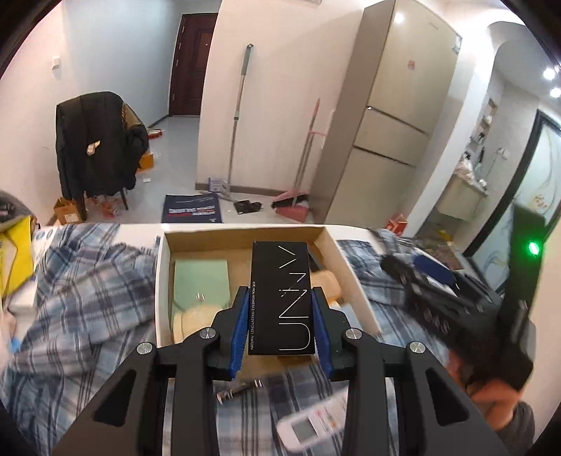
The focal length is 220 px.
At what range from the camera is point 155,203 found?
1442mm

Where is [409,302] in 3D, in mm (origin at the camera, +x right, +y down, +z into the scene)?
(87, 44, 123)

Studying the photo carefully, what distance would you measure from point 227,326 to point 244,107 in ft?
5.00

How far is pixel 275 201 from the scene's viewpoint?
1567 mm

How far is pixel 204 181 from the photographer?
165.2cm

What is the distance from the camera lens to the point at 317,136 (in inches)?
57.63

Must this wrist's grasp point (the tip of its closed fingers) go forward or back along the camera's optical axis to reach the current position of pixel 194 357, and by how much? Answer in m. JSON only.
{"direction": "back", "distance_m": 0.067}

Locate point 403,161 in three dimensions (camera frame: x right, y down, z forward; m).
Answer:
(0.777, -0.474, 1.139)

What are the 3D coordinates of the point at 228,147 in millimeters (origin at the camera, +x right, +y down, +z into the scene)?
(-381, -662, 1466)

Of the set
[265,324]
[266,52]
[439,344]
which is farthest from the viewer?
[266,52]

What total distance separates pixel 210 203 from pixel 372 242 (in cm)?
137.4

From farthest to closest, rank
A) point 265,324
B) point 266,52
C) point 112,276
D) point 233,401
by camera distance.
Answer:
point 266,52 > point 112,276 > point 233,401 > point 265,324

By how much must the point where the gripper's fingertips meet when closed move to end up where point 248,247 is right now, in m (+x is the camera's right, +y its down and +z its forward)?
(-0.046, -0.020, 0.179)

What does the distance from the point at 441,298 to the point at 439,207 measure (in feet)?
6.38

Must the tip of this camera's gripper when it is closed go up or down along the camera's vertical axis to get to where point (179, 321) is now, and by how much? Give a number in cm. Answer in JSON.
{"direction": "down", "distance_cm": 3.6}

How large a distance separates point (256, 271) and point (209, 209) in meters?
1.48

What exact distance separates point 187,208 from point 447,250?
8.697ft

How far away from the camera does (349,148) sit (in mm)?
1130

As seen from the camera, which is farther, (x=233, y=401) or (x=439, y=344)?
(x=439, y=344)

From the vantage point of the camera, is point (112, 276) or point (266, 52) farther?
point (266, 52)

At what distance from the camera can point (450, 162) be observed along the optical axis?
3.965ft

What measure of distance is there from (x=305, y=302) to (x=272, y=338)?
0.03 meters

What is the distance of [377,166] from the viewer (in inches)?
45.79

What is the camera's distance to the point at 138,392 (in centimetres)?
4.3

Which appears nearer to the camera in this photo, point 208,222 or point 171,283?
point 171,283

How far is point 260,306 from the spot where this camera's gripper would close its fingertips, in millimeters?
19

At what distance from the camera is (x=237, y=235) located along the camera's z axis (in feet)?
0.95
